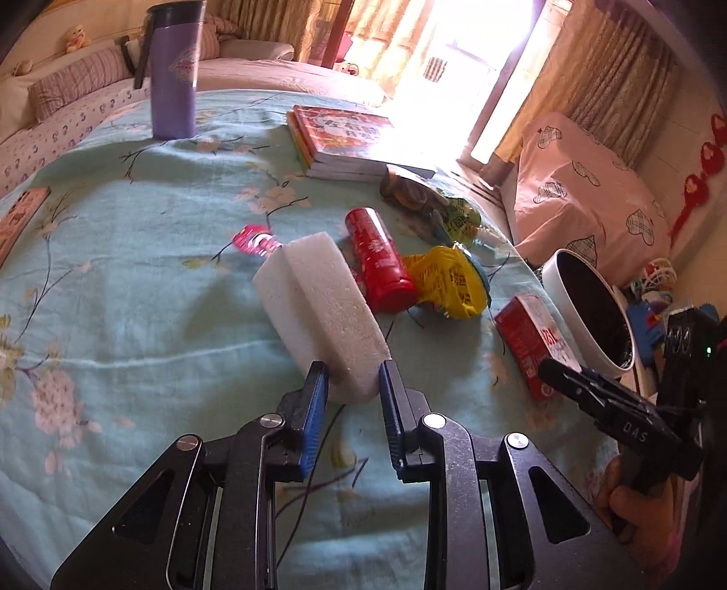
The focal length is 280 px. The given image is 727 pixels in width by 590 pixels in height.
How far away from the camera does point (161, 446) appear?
0.105 metres

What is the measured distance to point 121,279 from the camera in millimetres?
150

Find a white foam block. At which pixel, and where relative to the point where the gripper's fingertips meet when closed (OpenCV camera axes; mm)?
(318, 295), offset (-14, -36, -2)

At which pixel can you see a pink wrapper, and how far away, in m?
(252, 238), 0.177 m

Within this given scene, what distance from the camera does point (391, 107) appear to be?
256.9 centimetres

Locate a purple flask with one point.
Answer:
[175,73]

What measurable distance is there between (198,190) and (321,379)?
220mm

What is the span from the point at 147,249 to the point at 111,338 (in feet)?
0.253

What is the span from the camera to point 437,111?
2615 millimetres

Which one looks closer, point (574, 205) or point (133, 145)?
point (133, 145)

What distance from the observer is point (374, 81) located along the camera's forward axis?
268.8 cm

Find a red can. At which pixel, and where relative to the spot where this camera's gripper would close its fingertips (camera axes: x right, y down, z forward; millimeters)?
[380,261], offset (21, -60, 58)

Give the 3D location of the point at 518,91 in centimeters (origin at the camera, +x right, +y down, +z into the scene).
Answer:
(122.2, -150.7, 133.6)

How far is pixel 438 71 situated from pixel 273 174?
343.1cm

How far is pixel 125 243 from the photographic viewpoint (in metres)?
0.168

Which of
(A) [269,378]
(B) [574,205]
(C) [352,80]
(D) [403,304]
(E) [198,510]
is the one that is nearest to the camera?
(E) [198,510]

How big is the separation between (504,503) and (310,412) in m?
0.065

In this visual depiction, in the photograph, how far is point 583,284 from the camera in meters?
0.339

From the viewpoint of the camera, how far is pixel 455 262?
186 mm

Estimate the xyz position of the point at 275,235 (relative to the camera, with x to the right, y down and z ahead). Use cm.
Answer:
(-5.9, -5.0, 21.4)

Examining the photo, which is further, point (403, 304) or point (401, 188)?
point (401, 188)
